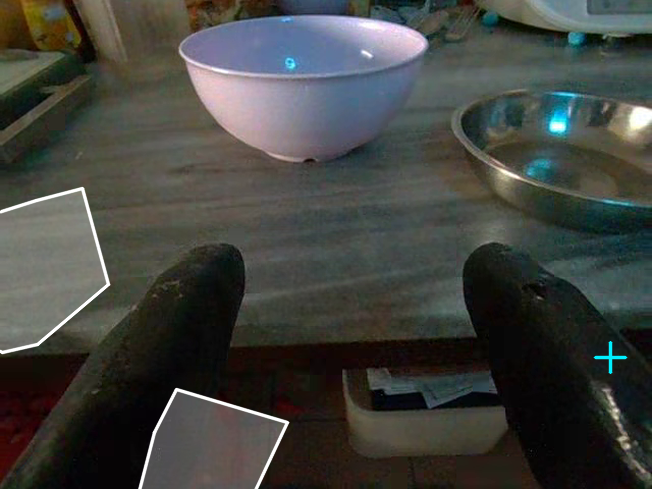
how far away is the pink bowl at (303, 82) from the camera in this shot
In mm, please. around 203 mm
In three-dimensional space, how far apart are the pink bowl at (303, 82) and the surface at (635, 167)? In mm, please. around 194 mm
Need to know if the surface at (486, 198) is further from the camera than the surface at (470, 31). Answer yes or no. no
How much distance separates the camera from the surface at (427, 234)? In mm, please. around 207 mm
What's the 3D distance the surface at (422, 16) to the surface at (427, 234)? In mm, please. around 426 mm
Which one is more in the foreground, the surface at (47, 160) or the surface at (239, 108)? the surface at (239, 108)
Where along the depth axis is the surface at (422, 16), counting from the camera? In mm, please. around 519 mm
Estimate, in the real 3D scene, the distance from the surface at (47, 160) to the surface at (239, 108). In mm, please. around 134 mm
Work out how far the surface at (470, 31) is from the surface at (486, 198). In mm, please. around 368 mm
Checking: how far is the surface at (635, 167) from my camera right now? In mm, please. around 235 mm
